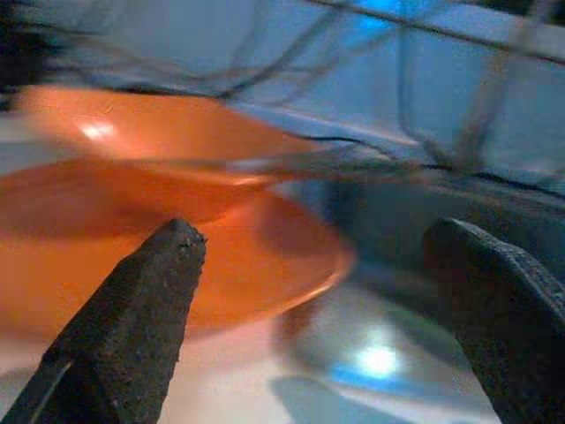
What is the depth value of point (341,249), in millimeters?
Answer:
about 255 mm
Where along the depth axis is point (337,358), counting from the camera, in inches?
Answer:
about 7.5 in
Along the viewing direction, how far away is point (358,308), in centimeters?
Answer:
about 23.6 cm
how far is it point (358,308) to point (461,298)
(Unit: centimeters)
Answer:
about 15.7 cm
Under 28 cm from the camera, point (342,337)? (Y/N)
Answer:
Y
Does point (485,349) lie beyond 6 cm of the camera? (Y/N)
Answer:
Y
